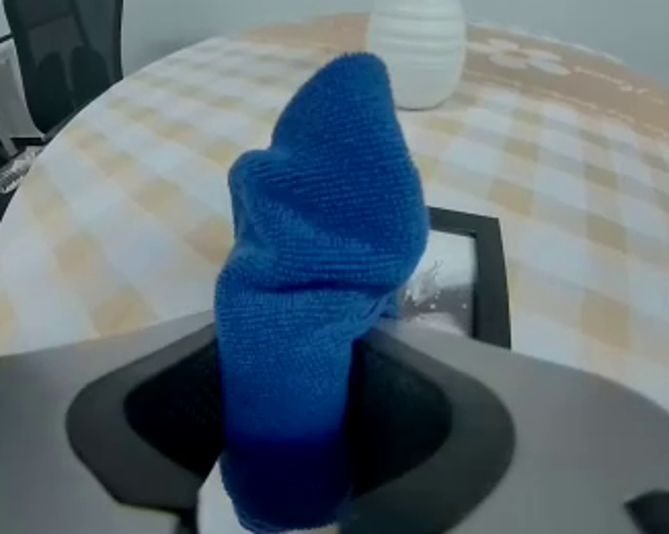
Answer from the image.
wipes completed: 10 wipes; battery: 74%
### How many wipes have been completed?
10 wipes

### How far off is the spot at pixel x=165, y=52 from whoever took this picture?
It's roughly 39.2 inches from the lens.

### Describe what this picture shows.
A gripper holds up a bunched blue cloth in front of a table with a checked covering, where a dark-framed item and a white ribbed object sit.

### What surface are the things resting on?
A table with a checked tablecloth

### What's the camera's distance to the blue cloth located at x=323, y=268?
The camera is 3.2 inches from the blue cloth located at x=323, y=268.

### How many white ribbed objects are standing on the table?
There is one white ribbed object on the table.

